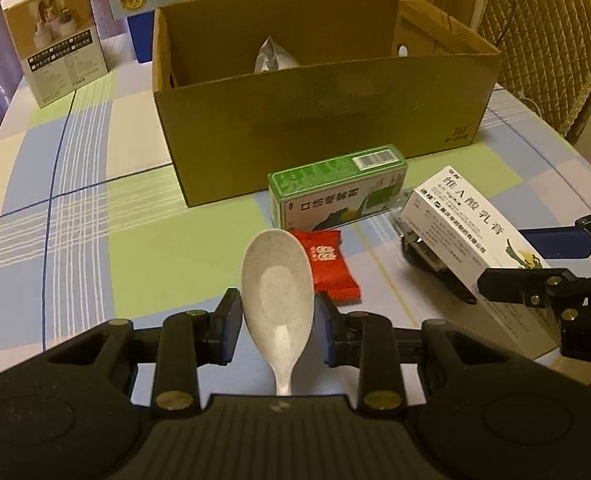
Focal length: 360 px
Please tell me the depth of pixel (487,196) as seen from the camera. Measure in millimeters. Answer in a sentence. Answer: Measured from the camera, pixel (487,196) is 338 mm away.
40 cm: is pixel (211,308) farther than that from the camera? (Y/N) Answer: N.
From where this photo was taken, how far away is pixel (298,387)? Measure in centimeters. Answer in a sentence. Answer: Measured from the camera, pixel (298,387) is 23.1 cm away.
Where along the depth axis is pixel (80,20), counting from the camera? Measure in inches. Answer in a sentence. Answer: Along the camera's viewing axis, pixel (80,20) is 15.0 in out.
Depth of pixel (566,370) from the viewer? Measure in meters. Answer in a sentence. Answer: In this image, the depth of pixel (566,370) is roughly 0.223 m.
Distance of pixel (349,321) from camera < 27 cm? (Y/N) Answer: Y.
